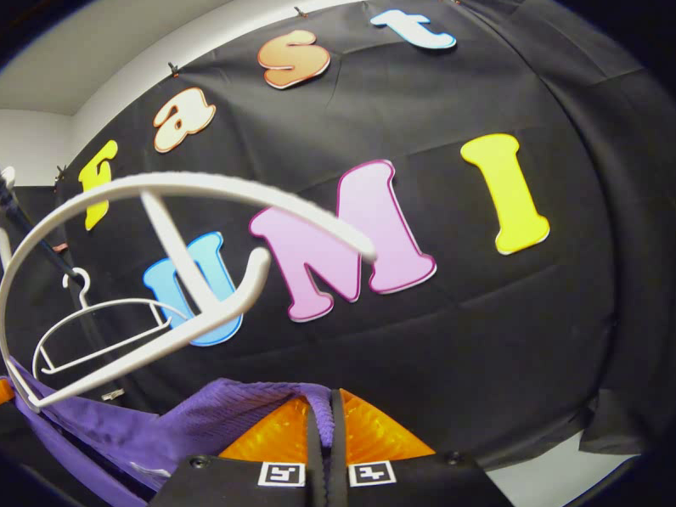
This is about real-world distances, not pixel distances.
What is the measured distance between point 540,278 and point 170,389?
3.608ft

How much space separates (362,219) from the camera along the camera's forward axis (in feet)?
1.719

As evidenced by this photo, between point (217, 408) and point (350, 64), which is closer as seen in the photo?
point (217, 408)

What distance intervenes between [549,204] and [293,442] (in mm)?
659

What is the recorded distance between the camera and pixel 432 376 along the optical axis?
525mm

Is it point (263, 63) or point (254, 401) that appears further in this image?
point (263, 63)

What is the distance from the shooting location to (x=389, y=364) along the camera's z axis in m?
0.536

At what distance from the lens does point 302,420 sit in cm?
9.8

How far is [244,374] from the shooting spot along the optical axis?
0.590 metres

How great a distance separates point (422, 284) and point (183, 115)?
82.4 centimetres

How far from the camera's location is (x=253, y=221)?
0.564m

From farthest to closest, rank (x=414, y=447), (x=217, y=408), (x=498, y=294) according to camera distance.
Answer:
(x=498, y=294) > (x=217, y=408) > (x=414, y=447)

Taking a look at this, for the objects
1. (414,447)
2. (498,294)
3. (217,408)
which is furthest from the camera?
(498,294)

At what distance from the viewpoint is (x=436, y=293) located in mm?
511

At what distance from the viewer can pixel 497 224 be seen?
1.595 feet

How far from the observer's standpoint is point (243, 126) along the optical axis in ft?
1.884

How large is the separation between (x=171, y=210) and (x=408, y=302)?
2.087ft

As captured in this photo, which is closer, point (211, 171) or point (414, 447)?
point (414, 447)

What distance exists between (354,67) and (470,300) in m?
0.677

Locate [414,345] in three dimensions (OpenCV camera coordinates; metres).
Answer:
(0.162, 0.216, 0.525)

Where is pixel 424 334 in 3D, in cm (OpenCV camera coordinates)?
(18.0, 18.7, 52.0)

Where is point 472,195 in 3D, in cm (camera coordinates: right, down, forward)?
(27.3, -13.5, 49.2)

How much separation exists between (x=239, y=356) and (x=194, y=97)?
846mm
